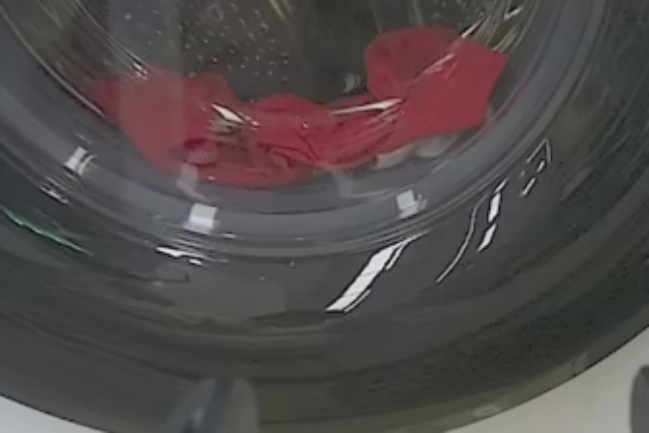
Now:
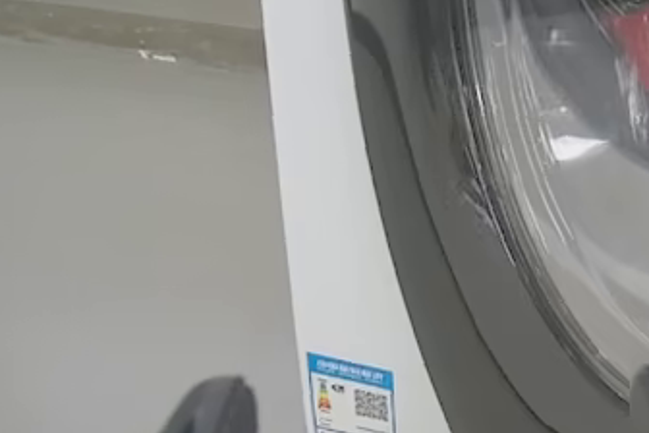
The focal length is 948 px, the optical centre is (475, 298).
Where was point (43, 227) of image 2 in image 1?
out of view
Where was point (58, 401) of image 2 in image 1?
out of view
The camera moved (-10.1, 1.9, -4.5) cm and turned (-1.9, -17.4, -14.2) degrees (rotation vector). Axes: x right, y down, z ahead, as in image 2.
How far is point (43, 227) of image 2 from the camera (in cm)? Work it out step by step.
Match in image 1: out of view, so can't triangulate
Depth: about 104.0 cm
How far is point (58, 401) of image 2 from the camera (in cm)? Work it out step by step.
Match in image 1: out of view, so can't triangulate
Depth: about 83.0 cm
